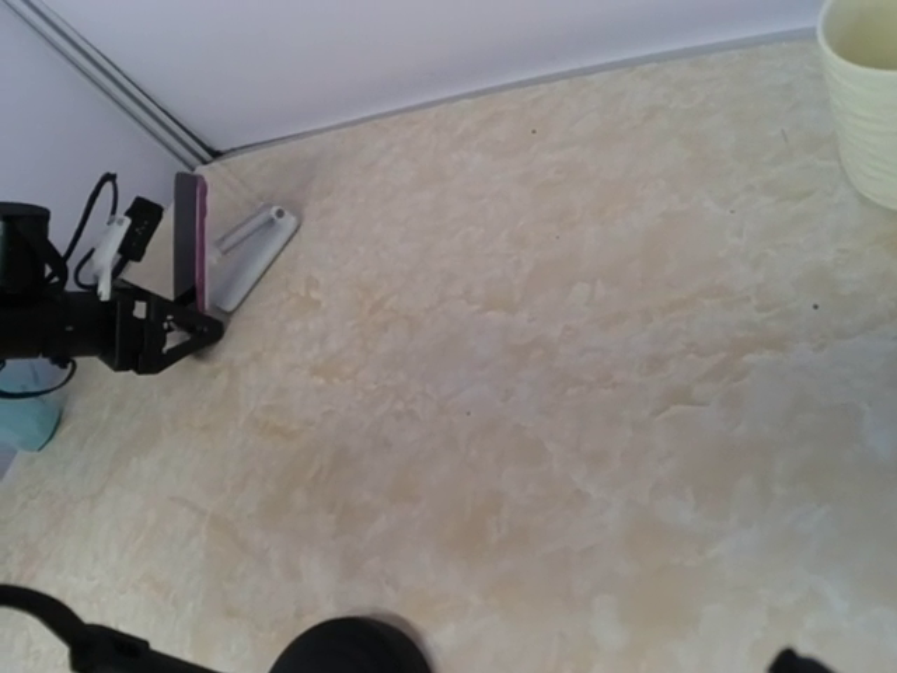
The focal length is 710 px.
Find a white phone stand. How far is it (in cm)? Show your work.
Pixel: (255, 250)
Edge pixels: (209, 297), (279, 206)
Size in pixels = √((279 − 209)² + (297 − 206)²) = 115 px
True size ≈ 11.1 cm
Depth = focal length × true size ÷ size in pixels = 710 × 11.1 ÷ 115 = 68.5 cm
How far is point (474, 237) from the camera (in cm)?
49.1
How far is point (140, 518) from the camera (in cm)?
55.1
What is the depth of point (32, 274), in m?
0.513
